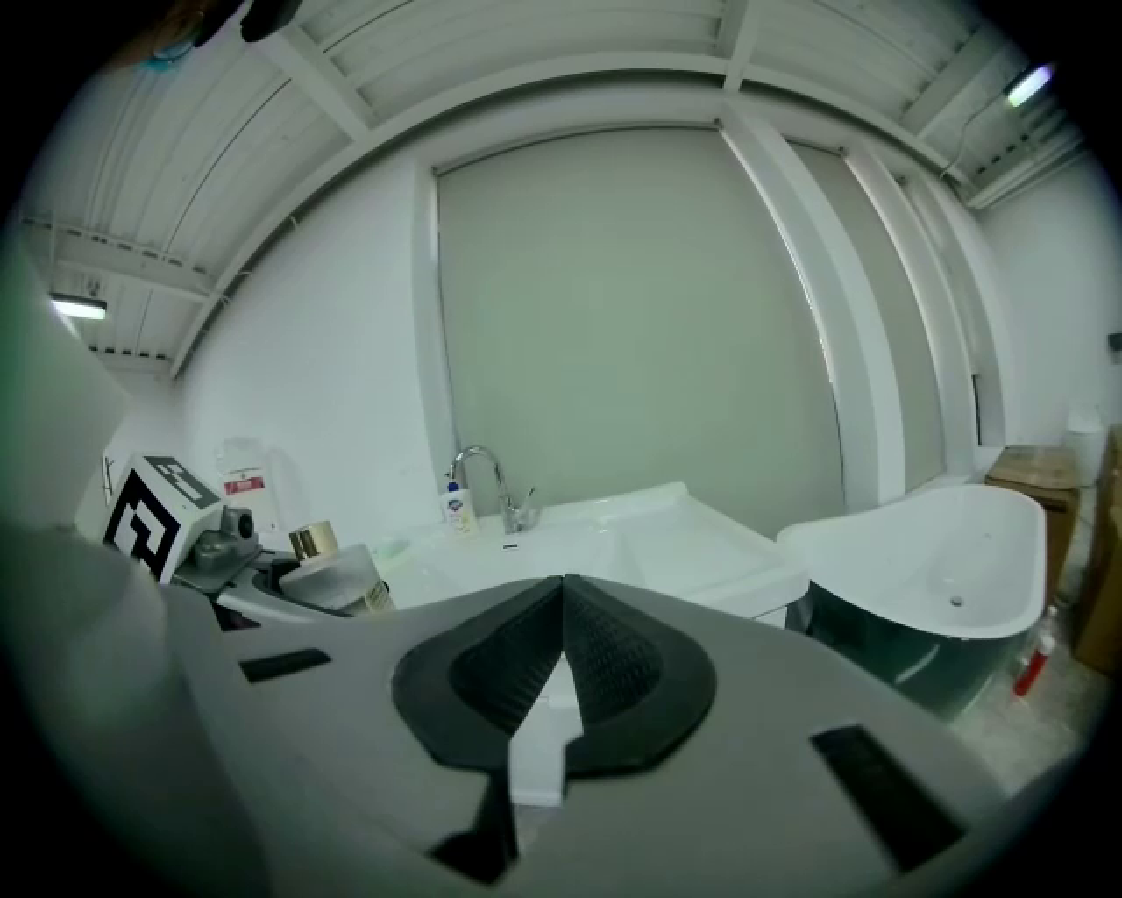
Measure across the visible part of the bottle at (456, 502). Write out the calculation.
True span ≈ 17.4 cm
Edge pixels: (450, 479), (465, 535)
Span in pixels = √((465 - 450)² + (535 - 479)²) = 58 px
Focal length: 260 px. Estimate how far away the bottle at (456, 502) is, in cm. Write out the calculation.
Depth = focal length · true span / span in pixels = 260 · 17.4 / 58 = 78.0 cm
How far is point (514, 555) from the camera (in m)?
0.68
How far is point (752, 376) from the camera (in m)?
0.86
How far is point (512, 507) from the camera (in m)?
0.74
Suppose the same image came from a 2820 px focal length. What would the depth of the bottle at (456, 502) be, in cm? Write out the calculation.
Depth = focal length · true span / span in pixels = 2820 · 17.4 / 58 = 846.0 cm
